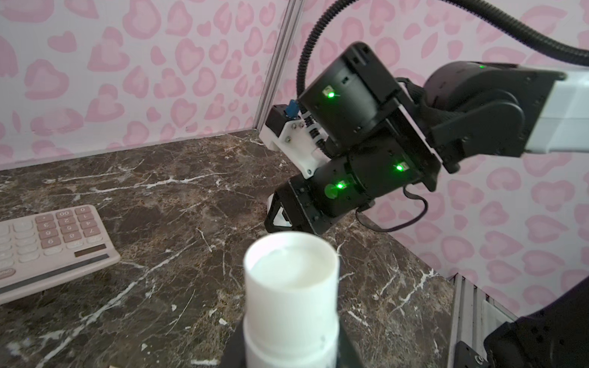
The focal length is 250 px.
Which one is closer to the lens, the white tube near column 291, row 307 or the spot at column 230, row 130, in this image? Format: JSON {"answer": "white tube near column 291, row 307"}
How far back from the lens is the spot at column 75, row 72 in centimetres? Round it. Format: JSON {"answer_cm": 43}
What distance is there between the white tube near column 291, row 307 and the spot at column 230, row 130 in centimetres? Round it. Format: JSON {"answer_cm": 81}
Depth of the spot at column 319, row 5 from the viewer in centimetres? Round it. Format: JSON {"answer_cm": 70}
Which is at less depth: the spot at column 375, row 141 or the spot at column 167, row 110? Format: JSON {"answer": "spot at column 375, row 141"}
Looking at this photo, what's the depth of the spot at column 132, row 29 in centimetres? Round it. Format: JSON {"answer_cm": 46}
